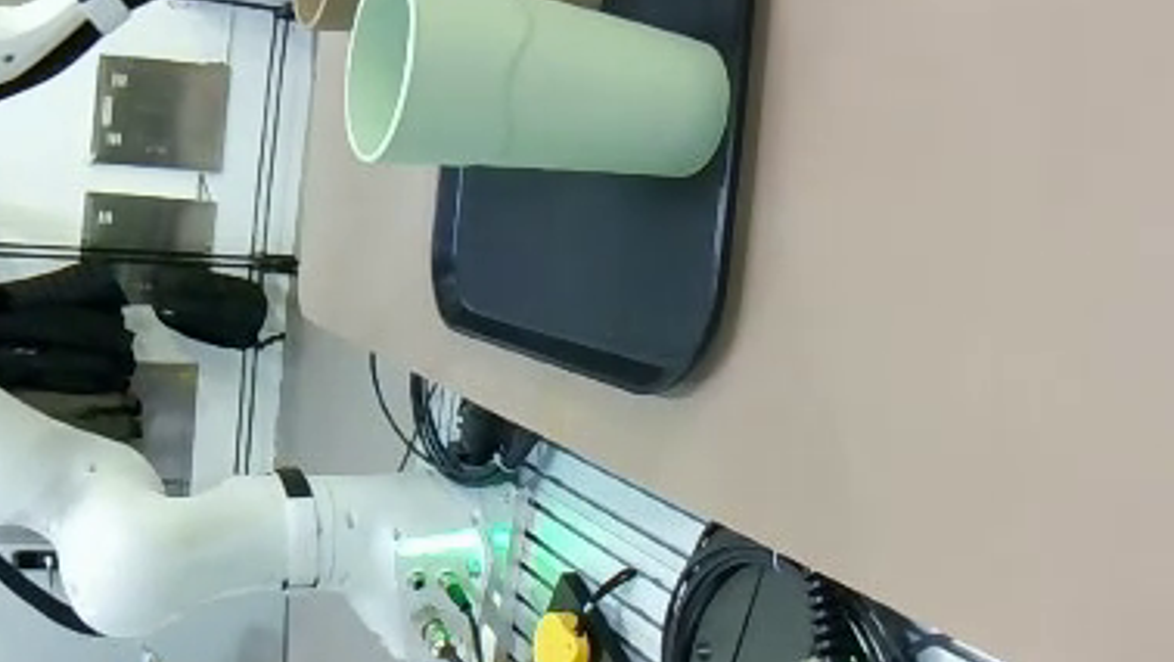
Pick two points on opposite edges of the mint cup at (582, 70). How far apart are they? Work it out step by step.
Real span: about 17.1 cm
Opposite edges: (349, 60), (725, 77)
Span in pixels = sqrt((725 - 349)^2 + (77 - 60)^2) = 376 px
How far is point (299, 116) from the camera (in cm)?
444.0
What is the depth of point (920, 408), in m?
0.38
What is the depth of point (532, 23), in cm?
44.5
